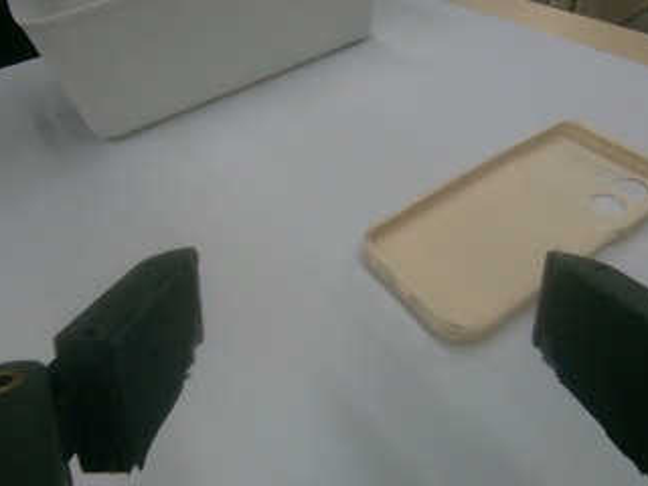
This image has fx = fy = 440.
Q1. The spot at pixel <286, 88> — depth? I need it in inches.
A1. Estimated at 14.3 in.

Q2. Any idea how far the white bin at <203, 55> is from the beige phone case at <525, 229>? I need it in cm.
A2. About 25.8 cm.

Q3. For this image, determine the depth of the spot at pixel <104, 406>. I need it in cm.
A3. Depth: 6.5 cm.

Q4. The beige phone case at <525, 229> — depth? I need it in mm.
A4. Maybe 233 mm.

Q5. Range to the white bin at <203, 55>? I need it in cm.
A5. Depth: 33.1 cm.

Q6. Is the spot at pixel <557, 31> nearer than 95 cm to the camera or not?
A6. yes

